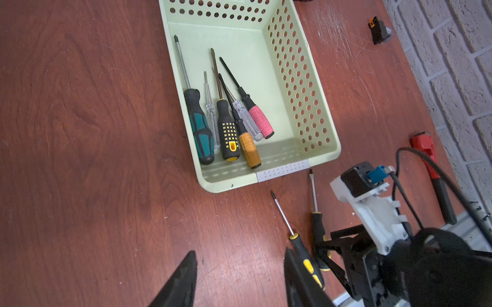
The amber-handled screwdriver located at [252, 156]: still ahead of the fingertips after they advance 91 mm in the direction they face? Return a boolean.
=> True
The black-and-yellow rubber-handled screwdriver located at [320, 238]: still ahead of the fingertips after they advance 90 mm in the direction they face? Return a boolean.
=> True
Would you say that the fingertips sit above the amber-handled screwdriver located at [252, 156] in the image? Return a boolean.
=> False.
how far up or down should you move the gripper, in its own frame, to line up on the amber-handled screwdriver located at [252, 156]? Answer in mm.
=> Down 36 mm.
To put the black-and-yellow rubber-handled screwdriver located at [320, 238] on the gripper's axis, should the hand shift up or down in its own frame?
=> Down.
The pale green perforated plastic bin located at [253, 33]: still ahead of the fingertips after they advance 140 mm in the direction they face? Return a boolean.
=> True
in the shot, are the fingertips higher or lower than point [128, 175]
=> Lower.
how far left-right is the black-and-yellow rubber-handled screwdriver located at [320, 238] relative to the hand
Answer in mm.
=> Right 126 mm.
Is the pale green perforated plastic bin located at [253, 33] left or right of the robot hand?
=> Right.
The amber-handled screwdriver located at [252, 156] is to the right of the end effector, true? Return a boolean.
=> True
